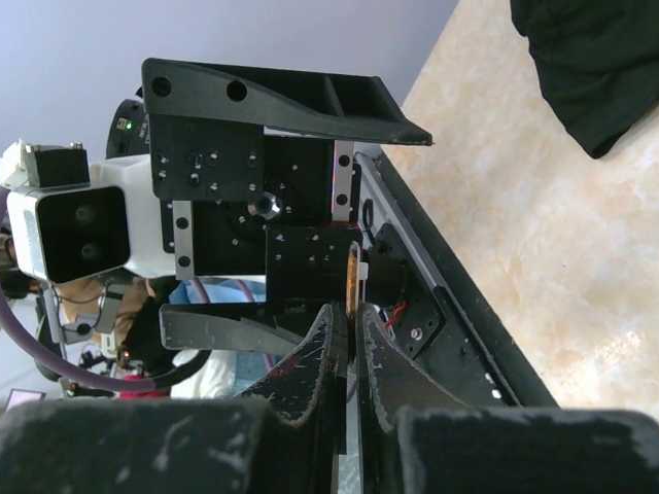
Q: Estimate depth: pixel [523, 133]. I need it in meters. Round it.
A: 0.43 meters
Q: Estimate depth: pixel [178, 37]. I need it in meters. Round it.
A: 0.63 meters
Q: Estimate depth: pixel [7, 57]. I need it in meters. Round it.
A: 0.61 meters
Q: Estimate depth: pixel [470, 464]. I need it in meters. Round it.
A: 0.03 meters
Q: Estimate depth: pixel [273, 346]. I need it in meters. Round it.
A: 0.20 meters
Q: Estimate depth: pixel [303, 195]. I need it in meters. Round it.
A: 0.23 meters
